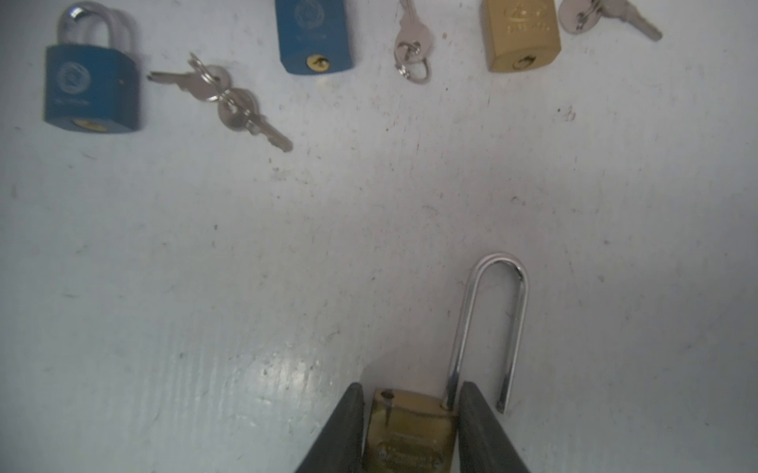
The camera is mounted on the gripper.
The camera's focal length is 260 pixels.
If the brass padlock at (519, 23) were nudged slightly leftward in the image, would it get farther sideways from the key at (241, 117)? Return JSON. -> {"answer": "no"}
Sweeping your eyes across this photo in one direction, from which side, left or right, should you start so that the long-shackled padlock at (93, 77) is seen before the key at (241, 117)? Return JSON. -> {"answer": "left"}
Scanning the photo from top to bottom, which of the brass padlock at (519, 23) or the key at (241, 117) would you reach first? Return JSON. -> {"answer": "the brass padlock"}
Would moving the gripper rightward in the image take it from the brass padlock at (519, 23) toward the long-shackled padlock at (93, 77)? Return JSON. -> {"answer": "no"}
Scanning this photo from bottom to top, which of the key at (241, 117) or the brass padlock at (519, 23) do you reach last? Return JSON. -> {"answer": "the brass padlock"}
